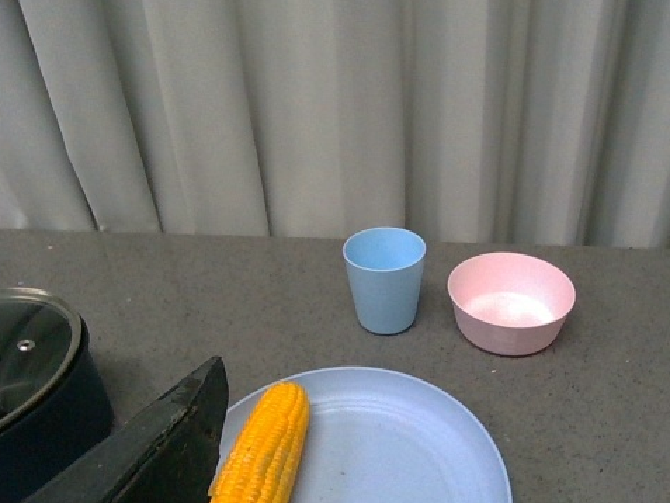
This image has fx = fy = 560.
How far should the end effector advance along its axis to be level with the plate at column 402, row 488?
18 centimetres.
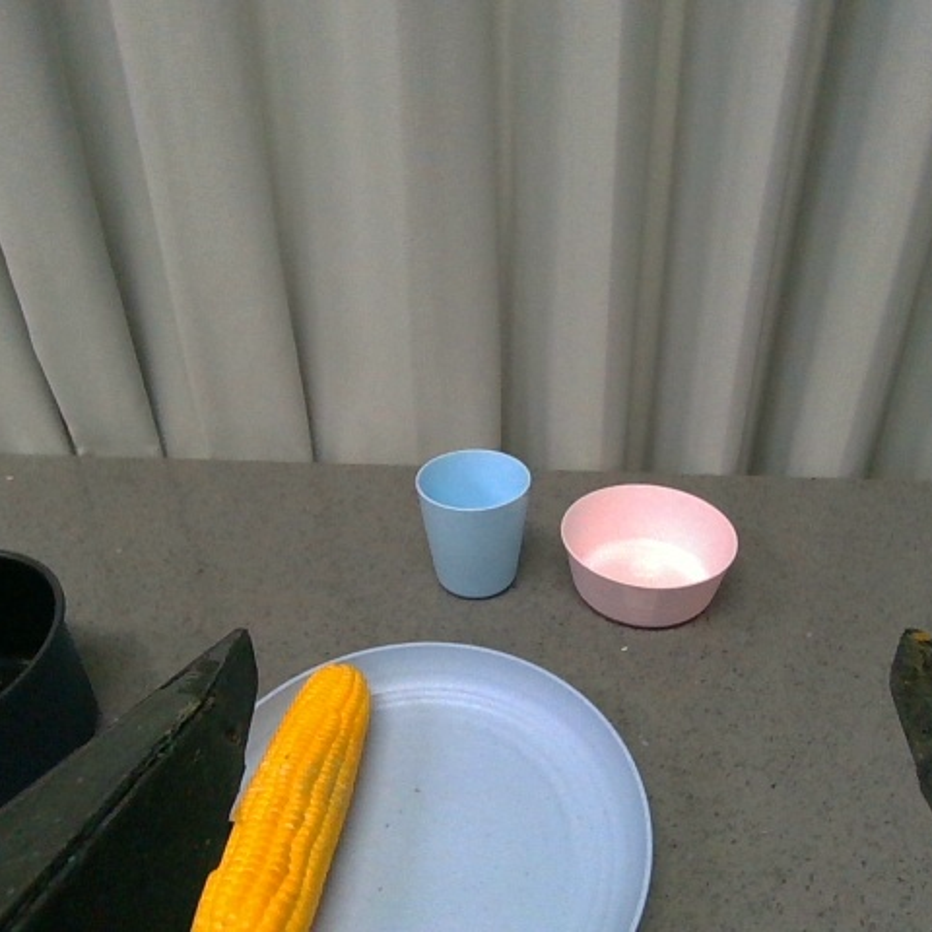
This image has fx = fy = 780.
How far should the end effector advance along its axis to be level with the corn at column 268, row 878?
11 centimetres.
